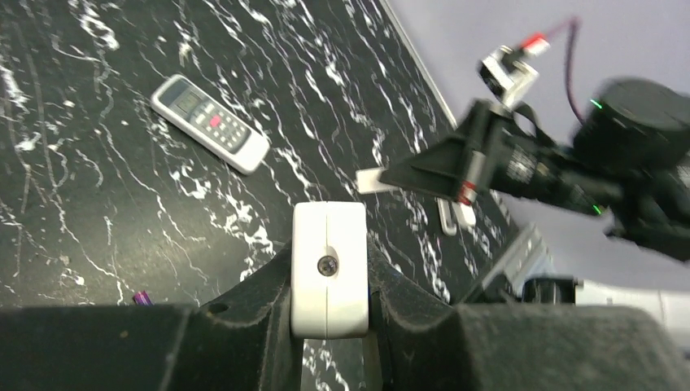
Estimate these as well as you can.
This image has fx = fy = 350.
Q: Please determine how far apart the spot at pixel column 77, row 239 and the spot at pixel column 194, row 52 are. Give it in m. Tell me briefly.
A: 0.26m or so.
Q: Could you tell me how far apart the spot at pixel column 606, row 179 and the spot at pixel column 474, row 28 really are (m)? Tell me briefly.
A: Estimated: 0.51m.
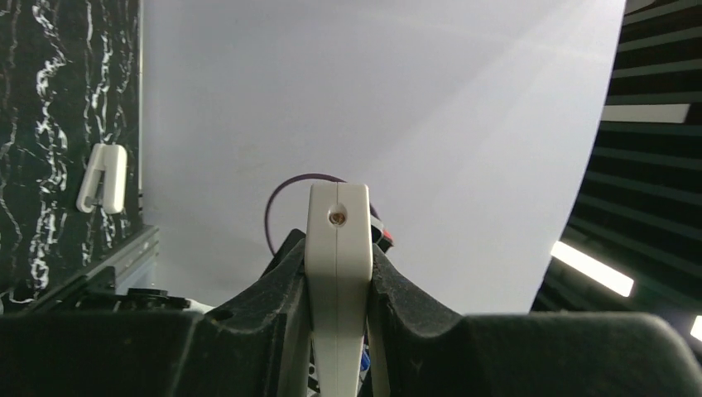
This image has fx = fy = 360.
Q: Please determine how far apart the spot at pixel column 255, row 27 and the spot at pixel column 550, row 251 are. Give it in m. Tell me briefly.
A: 0.84m or so.
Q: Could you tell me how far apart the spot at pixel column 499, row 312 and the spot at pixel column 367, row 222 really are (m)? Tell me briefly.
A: Estimated: 0.94m.
